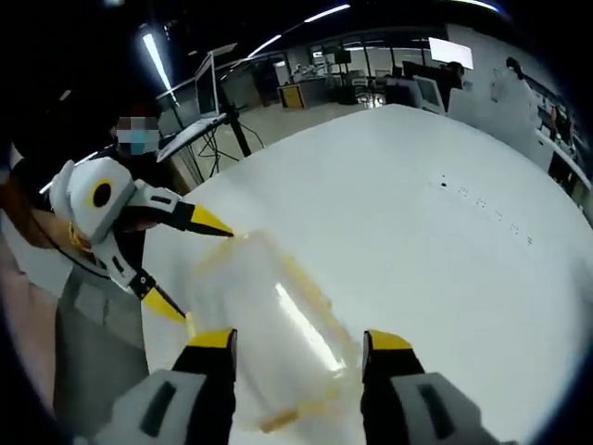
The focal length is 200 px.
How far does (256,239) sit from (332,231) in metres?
0.117

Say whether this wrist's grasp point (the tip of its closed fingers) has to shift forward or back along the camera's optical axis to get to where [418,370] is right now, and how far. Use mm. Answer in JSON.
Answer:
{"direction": "back", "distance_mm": 75}

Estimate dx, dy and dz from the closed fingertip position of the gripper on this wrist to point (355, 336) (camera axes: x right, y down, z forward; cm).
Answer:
(4.7, 4.4, 4.5)

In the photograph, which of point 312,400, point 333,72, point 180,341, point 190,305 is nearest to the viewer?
point 312,400

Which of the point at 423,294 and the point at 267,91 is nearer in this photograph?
the point at 423,294

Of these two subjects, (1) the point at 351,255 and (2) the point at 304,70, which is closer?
(1) the point at 351,255

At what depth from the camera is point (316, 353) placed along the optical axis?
17.1 centimetres

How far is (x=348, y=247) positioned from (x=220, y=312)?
7.42 inches

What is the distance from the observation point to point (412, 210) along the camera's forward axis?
0.260 meters

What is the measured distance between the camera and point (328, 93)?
150.25 inches

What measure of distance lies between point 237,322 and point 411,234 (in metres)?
0.254

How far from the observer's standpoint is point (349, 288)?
0.210 metres

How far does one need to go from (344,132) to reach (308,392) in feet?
2.049

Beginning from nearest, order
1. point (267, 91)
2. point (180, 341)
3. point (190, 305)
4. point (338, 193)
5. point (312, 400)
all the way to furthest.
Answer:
1. point (312, 400)
2. point (180, 341)
3. point (190, 305)
4. point (338, 193)
5. point (267, 91)

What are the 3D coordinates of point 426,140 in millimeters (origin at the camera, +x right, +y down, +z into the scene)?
(363, -275, 410)

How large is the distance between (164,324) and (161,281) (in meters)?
0.094

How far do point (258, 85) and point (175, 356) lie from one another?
20.207ft

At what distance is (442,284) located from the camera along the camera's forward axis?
0.178m

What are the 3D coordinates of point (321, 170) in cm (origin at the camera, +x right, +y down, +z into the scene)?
(5.1, -14.3, 39.2)

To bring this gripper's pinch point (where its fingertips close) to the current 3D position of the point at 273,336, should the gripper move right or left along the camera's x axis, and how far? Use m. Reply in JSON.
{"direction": "left", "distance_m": 0.037}

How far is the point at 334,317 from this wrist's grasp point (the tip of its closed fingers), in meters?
0.077

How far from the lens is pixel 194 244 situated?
335 millimetres

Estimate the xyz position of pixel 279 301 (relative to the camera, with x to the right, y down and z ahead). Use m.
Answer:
(-0.022, 0.075, 0.221)

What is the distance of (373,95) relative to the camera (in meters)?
3.340

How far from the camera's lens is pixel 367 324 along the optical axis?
0.178m

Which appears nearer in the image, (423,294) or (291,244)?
(423,294)

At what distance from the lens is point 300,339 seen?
185 millimetres
